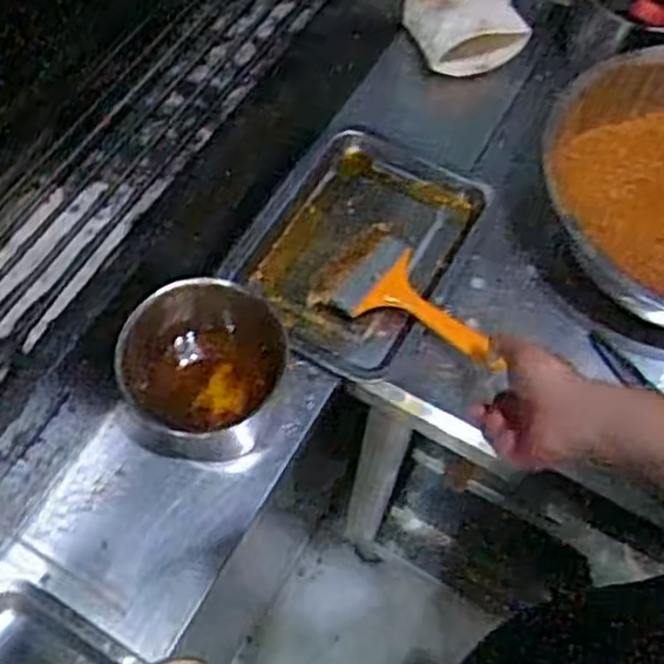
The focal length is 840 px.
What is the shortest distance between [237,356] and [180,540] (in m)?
0.17

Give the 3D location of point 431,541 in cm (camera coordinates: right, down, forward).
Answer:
(15.2, 32.2, 129.9)

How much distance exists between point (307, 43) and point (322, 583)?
0.90 m

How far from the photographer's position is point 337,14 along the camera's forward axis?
2.958ft

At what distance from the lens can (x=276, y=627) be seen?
4.582ft

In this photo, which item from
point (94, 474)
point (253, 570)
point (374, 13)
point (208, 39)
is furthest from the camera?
point (253, 570)

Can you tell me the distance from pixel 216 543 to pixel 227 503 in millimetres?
34

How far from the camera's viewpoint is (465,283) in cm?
84.1

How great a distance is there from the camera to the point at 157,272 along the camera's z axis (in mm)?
791

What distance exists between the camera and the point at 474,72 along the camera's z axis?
95.2 cm

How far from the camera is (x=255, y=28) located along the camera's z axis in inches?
33.14

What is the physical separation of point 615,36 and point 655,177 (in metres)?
0.16

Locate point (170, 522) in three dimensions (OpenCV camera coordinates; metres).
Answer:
(-0.137, 0.162, 0.706)

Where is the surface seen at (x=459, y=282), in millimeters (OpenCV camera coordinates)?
(126, -50, 841)

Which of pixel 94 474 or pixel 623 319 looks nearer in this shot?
pixel 94 474

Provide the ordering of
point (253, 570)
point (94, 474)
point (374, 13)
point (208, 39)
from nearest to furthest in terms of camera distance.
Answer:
point (94, 474) → point (208, 39) → point (374, 13) → point (253, 570)

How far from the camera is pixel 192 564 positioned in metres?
0.69

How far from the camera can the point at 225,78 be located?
0.82 meters

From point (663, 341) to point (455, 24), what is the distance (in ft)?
1.32

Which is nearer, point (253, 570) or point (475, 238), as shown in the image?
point (475, 238)

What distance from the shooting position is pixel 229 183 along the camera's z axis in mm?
840

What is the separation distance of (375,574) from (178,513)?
0.78 meters

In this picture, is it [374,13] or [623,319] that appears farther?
[374,13]
